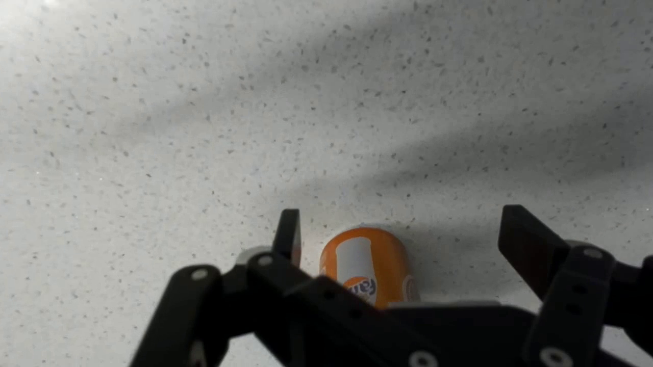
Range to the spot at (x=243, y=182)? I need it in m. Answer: I'd say 0.217 m.
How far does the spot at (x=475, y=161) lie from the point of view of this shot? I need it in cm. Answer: Looks like 21.1 cm.
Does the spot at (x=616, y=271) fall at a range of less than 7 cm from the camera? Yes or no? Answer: no
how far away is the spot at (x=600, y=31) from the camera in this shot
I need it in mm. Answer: Close to 179 mm.
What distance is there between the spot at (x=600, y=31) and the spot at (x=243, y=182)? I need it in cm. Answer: Just about 19.8 cm.
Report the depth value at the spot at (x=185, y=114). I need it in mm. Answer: Close to 198 mm.
